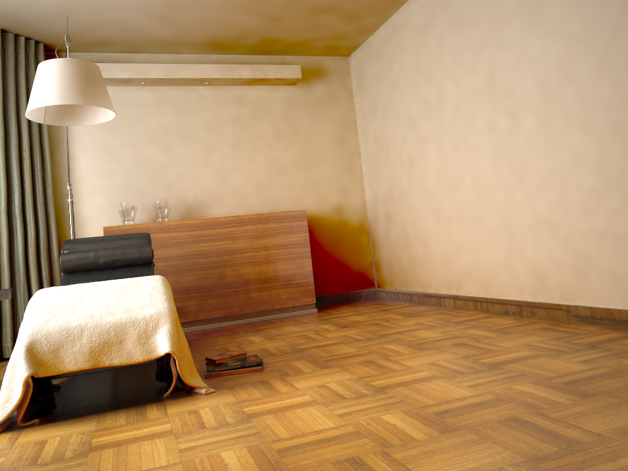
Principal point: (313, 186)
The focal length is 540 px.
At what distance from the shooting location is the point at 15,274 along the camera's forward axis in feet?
13.1

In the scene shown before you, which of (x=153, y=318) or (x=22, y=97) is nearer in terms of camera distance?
(x=153, y=318)

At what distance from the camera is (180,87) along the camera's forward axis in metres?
5.01

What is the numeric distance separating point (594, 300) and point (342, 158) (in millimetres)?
2973

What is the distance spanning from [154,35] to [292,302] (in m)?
2.54

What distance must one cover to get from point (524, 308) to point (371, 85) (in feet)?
8.54

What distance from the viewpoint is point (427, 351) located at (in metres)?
2.66

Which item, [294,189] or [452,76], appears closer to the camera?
[452,76]

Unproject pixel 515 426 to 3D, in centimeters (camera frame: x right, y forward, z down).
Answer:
(58, 155, 69)

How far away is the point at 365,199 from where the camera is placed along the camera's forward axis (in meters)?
5.45

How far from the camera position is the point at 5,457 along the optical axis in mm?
1757

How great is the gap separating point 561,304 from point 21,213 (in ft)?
12.3

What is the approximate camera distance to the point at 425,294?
4465mm

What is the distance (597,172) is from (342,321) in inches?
80.3

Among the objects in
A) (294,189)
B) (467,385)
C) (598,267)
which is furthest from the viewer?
(294,189)

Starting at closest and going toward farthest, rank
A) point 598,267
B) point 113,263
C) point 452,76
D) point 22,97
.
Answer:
point 598,267 → point 113,263 → point 452,76 → point 22,97

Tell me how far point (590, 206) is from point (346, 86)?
3.15m

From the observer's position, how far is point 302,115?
17.6 feet

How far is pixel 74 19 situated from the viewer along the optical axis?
13.5 ft

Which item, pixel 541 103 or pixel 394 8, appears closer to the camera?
pixel 541 103

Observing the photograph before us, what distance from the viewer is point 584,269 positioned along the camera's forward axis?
290cm

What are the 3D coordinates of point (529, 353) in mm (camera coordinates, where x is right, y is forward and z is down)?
(954, 2398, 738)

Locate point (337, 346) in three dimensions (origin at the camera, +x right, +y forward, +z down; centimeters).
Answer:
(13, 306, 90)
